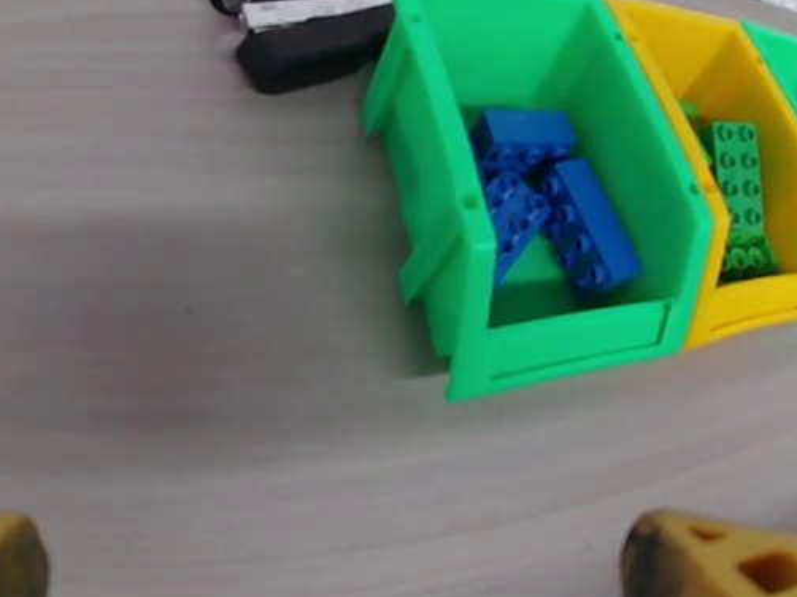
To push the green lego at [734, 140] away from the gripper, which side of it should your hand go on, left or right, as seen from the camera? Answer: left
If one person said the blue brick at [597, 258] is left of the green lego at [734, 140] and another said the green lego at [734, 140] is left of the blue brick at [597, 258], which claim would be right, the second claim or the first claim? Answer: the first claim
If this image were split down the middle into two tiles, which tile would hold the yellow container at [697, 57], left or right? Answer: right
